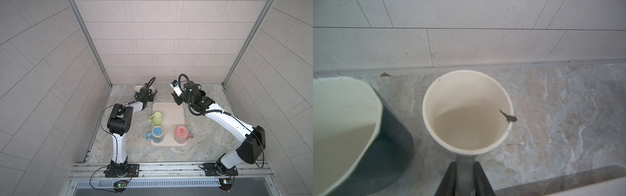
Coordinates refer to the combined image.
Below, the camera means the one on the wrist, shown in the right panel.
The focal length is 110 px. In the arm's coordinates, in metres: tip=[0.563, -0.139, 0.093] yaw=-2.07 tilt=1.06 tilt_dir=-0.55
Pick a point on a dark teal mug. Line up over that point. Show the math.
Dark teal mug: at (389, 143)
Going straight down, the gripper lands at: (463, 167)
Offset right in the image ≈ -0.060 m
Offset up in the image ≈ 0.014 m
Image right, in the arm's axes = (cos(yaw), sin(yaw)) = (cos(-2.07), sin(-2.07)) = (-0.479, -0.878)
Image up, in the arm's axes = (-sin(yaw), cos(yaw)) = (0.878, -0.479)
Move = offset right · image right + offset up · image up = -0.060 · (-0.479, -0.878) + 0.014 · (0.878, -0.479) = (0.041, 0.046) m
Goal = tip + move = (0.563, -0.139) + (0.041, 0.046) = (0.604, -0.093) m
Distance to move = √(0.041² + 0.046²) = 0.062 m
Already lined up (within 0.02 m)? 0.062 ≥ 0.02, so no
